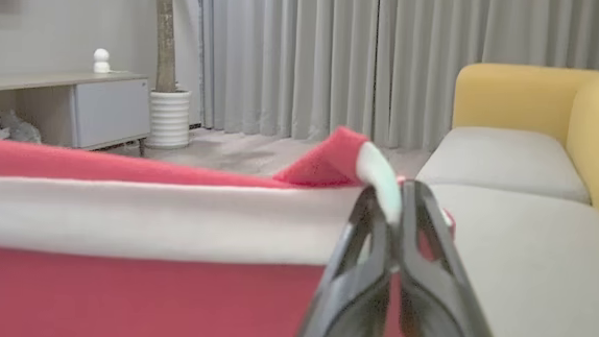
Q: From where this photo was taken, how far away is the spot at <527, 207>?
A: 124 cm, roughly.
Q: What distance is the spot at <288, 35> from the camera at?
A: I'd say 375 cm.
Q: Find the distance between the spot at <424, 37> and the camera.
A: The depth is 338 cm.
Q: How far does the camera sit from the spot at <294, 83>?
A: Estimated at 380 cm.
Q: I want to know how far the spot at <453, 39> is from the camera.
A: About 331 cm.
